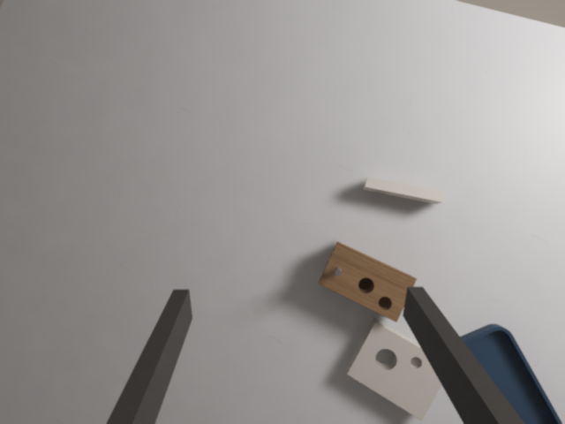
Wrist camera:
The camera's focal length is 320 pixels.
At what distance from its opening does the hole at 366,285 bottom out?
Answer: 0.020 metres
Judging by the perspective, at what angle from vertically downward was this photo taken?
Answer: 10°
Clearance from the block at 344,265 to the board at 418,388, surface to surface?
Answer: 0.010 metres
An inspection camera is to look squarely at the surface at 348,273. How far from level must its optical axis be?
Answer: 90°
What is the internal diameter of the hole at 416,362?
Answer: 0.011 metres
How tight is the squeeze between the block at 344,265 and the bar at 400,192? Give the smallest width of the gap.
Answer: 0.062 metres
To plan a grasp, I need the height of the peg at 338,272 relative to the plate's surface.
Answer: 0.025 metres
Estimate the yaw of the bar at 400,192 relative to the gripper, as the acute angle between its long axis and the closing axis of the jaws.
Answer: 13°
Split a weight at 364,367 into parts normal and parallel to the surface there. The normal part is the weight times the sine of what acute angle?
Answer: 90°
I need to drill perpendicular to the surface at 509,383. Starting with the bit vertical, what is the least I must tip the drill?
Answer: 0°
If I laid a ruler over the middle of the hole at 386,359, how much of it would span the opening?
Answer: 0.020 metres
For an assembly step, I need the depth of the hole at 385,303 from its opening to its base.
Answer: 0.010 metres
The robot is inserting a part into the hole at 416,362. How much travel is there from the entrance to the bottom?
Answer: 0.005 metres
